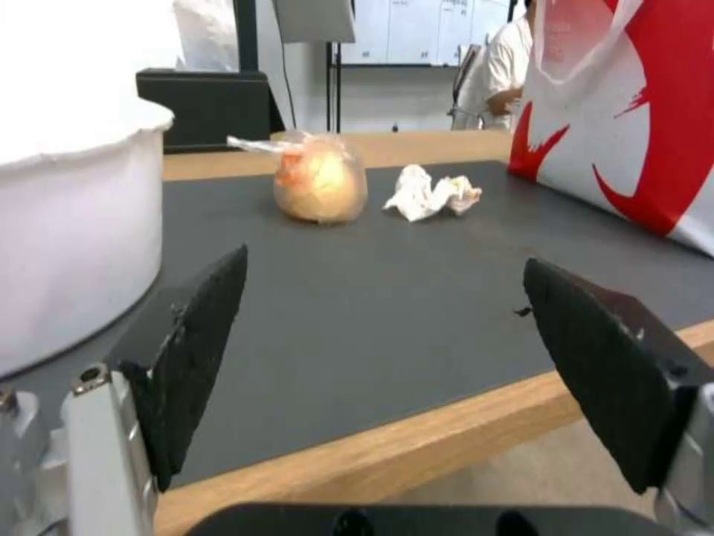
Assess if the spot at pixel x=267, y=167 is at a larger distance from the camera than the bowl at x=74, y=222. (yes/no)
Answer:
Yes
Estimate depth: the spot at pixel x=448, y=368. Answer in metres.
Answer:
0.214 metres
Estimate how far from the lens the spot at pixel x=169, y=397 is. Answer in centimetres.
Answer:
8.1 centimetres
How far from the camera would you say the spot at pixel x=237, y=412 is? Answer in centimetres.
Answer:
18.3 centimetres
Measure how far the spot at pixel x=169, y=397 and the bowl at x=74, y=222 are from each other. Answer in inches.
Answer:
5.9 inches
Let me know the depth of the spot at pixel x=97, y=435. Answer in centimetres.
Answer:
6.4 centimetres
